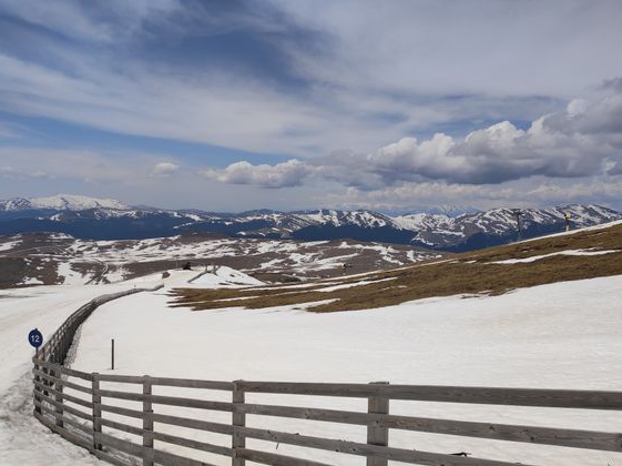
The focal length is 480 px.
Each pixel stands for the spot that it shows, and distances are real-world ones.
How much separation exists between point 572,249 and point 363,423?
58.2 metres

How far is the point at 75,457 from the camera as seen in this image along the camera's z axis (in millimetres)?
11295

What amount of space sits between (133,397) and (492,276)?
40463 mm

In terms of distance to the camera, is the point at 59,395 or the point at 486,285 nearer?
the point at 59,395

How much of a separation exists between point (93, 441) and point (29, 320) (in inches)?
1868

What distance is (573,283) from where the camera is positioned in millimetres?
35158

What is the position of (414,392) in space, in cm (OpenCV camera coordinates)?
(128, 198, 593)

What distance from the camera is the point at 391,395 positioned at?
614cm

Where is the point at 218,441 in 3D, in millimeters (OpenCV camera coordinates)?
(-2369, 5364, 12298)

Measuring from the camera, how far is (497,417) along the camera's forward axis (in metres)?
12.3

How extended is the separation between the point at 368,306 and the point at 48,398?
100 feet

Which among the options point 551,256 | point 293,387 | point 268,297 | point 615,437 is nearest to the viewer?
point 615,437

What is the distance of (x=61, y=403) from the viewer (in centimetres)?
1380

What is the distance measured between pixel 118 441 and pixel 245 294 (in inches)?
2720

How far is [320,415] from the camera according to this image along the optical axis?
6.99 meters

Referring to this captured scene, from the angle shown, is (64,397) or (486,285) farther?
(486,285)

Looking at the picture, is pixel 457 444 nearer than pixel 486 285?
Yes

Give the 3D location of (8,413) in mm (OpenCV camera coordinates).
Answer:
(-9756, 5817, 15371)

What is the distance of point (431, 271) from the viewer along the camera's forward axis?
2332 inches

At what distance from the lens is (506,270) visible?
48.3 metres

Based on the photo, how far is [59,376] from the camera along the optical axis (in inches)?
566

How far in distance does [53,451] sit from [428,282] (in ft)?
143

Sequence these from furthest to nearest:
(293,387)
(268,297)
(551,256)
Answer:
(268,297) → (551,256) → (293,387)
